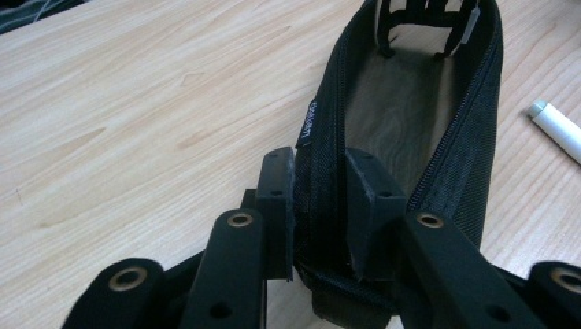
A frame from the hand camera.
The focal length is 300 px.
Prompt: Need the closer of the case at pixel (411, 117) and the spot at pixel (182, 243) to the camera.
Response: Going with the spot at pixel (182, 243).

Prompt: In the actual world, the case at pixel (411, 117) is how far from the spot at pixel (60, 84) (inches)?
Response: approx 10.9 inches

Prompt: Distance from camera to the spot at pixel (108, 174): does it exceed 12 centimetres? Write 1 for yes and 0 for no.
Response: 1

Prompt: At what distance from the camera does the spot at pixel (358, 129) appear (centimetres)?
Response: 19.6 centimetres, roughly.

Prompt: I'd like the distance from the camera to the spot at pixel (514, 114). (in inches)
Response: The camera is 7.7 inches from the spot at pixel (514, 114).

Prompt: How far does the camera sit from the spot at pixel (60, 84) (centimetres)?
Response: Close to 24.3 centimetres.

